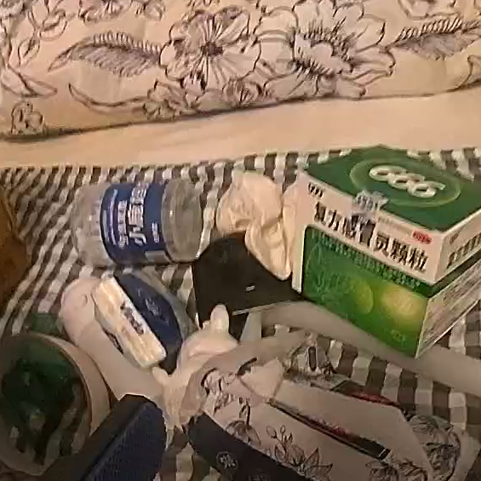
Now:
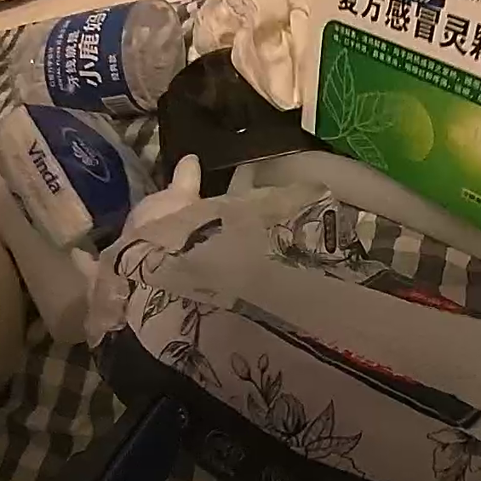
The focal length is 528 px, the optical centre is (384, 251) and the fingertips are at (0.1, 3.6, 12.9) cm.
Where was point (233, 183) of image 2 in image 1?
[248, 322]
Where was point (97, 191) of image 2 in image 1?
[164, 331]
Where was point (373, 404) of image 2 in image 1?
[338, 450]
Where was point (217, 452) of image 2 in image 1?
out of view
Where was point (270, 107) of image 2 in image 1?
[272, 275]
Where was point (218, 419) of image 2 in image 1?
[256, 461]
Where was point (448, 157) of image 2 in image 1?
[382, 313]
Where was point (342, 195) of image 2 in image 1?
[321, 331]
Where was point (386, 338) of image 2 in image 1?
[344, 417]
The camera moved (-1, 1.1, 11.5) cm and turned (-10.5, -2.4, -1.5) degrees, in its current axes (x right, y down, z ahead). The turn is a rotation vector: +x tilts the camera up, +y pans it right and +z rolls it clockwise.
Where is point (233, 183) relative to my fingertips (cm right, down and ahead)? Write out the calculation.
Match in image 1: (248, 322)
Lens distortion: small
With the camera's turn undone = (248, 322) rotated by (10.5, 2.4, 1.5) degrees = (272, 221)
Parallax in x = 272 - 233 = 39 px
Pixels from centre = 272 - 384 = -112 px
Depth = (focal length * move right - pixels from centre * move ahead) / parallax = (528 * (-1) - (-112) * 11.5) / 39 = (-528 - (-1288)) / 39 = 760 / 39 = 19.5 cm
Right of the camera ~ -5.8 cm
Down from the camera ~ -2.6 cm
From the fingertips = (right, down, depth) - fingertips = (-5.8, -2.6, 19.5) - (0.1, 3.6, 12.9) = (-5.9, -6.2, 6.6) cm
Between the fingers? no
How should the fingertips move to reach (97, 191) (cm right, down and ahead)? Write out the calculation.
Match in image 1: (164, 331)
Lens distortion: too large to triangulate
Depth by eye ~ 16.1 cm
Right of the camera ~ -9.9 cm
Down from the camera ~ -2.1 cm
From the fingertips = (right, down, depth) - fingertips = (-9.9, -2.1, 16.1) - (0.1, 3.6, 12.9) = (-10.0, -5.7, 3.2) cm
Between the fingers? no
